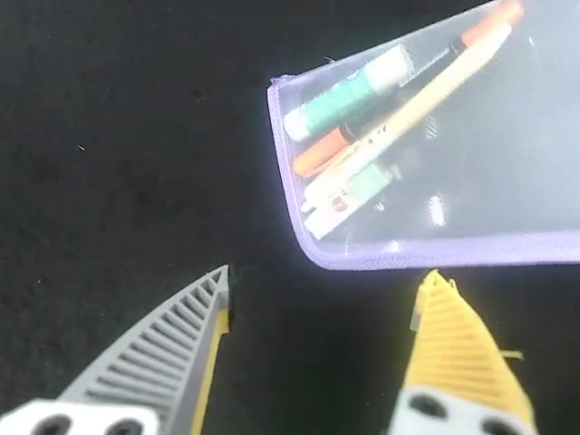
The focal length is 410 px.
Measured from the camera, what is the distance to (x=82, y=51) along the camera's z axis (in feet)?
0.841

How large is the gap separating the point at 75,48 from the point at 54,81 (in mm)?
24

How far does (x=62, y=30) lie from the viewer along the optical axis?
0.846ft

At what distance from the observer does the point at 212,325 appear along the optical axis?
10.7cm

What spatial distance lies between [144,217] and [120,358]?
0.556 feet

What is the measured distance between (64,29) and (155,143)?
0.315 feet

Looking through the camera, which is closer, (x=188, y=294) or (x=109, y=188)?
(x=188, y=294)

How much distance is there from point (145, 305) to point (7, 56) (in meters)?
0.181

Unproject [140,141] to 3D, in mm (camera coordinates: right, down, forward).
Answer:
(-90, -46, 249)

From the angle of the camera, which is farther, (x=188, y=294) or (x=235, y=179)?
(x=235, y=179)

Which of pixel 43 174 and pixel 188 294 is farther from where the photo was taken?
pixel 43 174

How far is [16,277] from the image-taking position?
252 millimetres

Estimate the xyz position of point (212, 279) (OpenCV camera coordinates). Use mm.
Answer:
(-23, 18, 121)

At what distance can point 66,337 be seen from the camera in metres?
0.248

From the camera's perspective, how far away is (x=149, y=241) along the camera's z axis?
245mm

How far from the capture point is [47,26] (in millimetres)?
259

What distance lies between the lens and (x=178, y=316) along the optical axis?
0.339 feet
